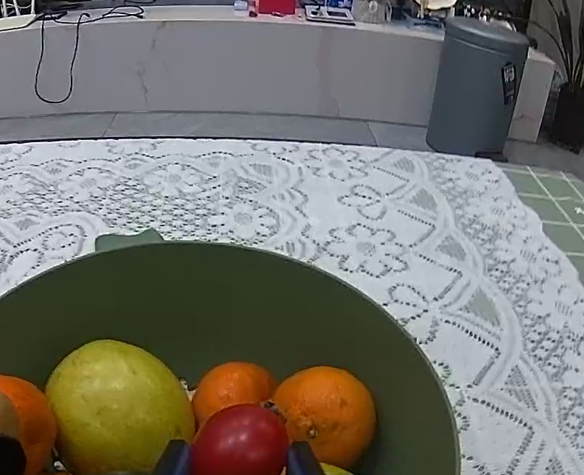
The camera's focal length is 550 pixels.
- depth reading for point (369, 416): 215 mm
- point (218, 349) depth value: 260 mm
- distance camera to point (275, 305): 252 mm
